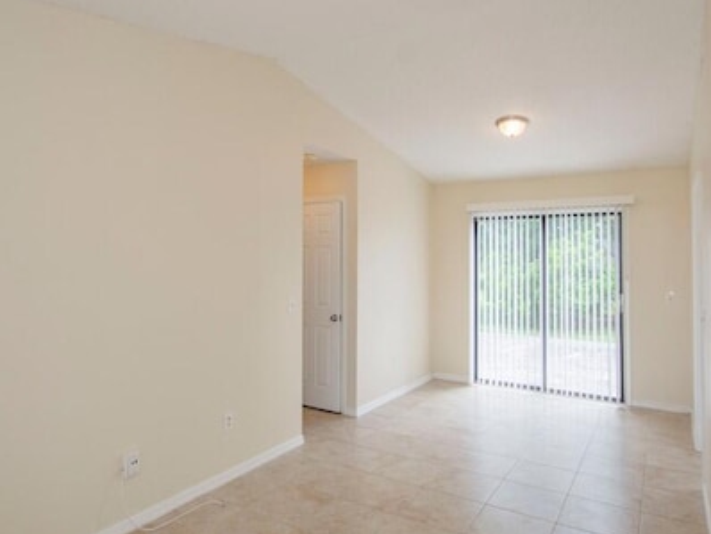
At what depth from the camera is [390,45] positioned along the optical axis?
3.44 m

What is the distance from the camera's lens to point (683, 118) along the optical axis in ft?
13.4

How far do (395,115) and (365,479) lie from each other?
2902 millimetres

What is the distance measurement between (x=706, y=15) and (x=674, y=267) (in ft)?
10.5

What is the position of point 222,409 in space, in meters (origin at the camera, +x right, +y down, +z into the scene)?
(-0.88, 0.94, 3.65)

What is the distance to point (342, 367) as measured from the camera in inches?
205

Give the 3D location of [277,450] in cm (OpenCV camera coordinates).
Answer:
(-57, 136, 412)

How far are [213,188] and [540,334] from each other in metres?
4.06

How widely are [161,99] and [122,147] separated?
16.1 inches

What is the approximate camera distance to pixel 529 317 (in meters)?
5.99

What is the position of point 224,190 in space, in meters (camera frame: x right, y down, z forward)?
(-0.88, -0.53, 3.58)

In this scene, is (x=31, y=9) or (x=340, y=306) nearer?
(x=31, y=9)

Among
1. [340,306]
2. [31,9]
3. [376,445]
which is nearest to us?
[31,9]

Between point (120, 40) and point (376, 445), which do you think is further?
point (376, 445)

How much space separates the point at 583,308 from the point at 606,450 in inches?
72.8

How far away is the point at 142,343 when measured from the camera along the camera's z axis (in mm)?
3123

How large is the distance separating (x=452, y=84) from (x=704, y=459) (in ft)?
10.0

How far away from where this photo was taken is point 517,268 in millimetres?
6036

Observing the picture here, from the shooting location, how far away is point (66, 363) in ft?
9.05

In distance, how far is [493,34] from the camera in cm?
318

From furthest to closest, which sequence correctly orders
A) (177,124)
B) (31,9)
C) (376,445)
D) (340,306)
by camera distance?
(340,306), (376,445), (177,124), (31,9)

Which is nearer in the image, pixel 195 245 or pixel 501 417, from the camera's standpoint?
pixel 195 245

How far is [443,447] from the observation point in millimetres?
4296
